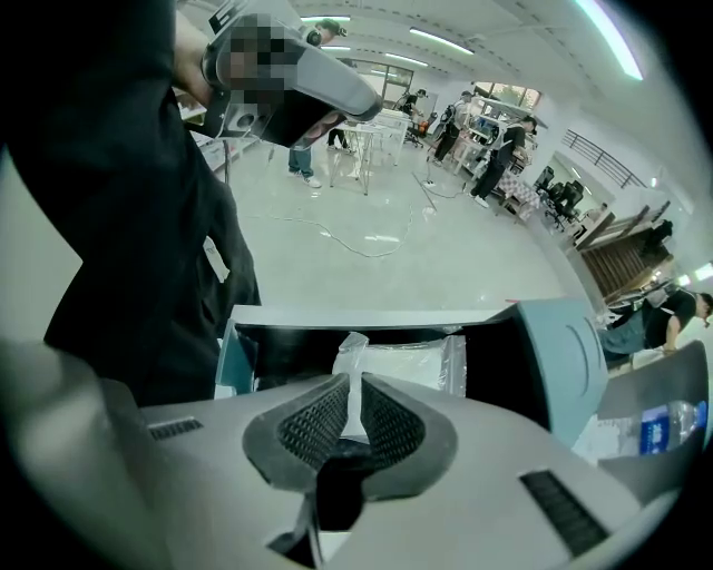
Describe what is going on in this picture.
A gripper with dark textured fingers points toward an open container holding a clear plastic packet, while someone in dark clothing stands close by on the left holding a device. Behind them is a bright, white-walled room with a shiny floor, where several people stand near tables and equipment. A clear plastic bottle lies at the right.

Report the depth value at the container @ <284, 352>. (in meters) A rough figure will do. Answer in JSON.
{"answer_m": 0.12}

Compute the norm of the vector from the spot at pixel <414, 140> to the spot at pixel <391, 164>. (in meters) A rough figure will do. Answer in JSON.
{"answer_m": 1.83}

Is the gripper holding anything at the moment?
It doesn't appear to be holding anything.

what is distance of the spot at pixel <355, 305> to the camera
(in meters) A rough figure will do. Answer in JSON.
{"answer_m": 1.08}

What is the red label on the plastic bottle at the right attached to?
The label on the clear plastic bottle is blue, not red.

